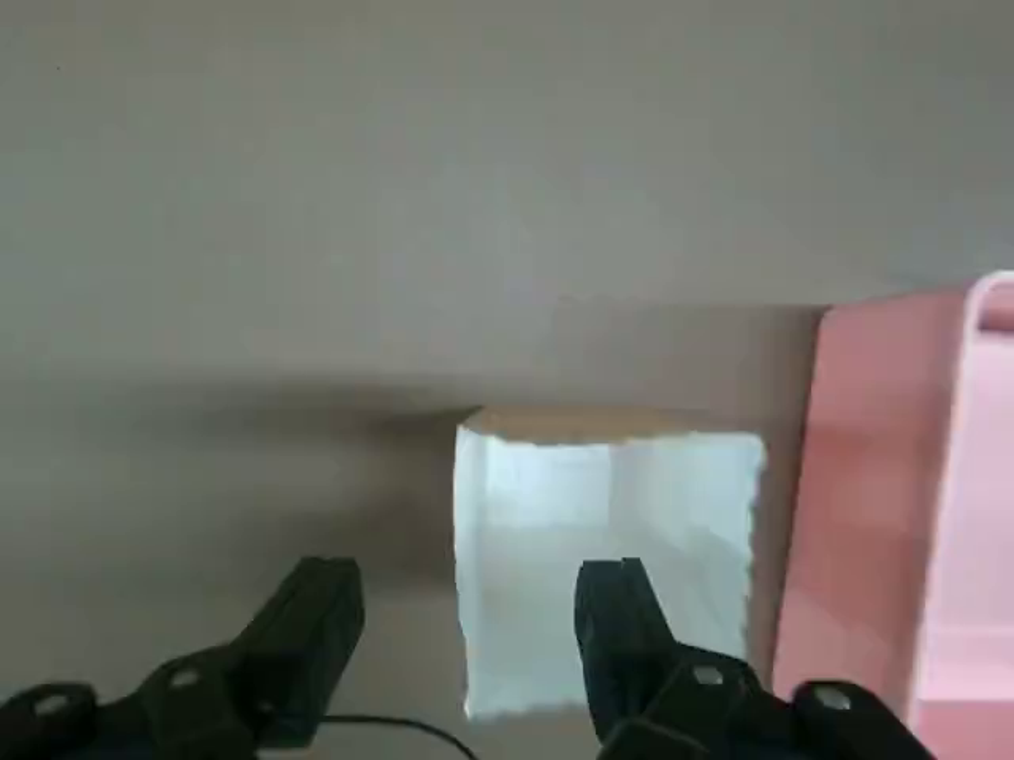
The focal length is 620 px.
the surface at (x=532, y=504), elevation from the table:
135mm
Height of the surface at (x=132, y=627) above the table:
0mm
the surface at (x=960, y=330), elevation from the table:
98mm
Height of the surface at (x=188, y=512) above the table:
0mm
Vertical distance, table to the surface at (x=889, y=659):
86mm
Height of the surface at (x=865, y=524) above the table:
62mm
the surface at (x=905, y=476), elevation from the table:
81mm
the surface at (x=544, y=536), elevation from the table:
135mm
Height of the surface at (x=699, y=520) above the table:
138mm
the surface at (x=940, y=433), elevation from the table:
96mm
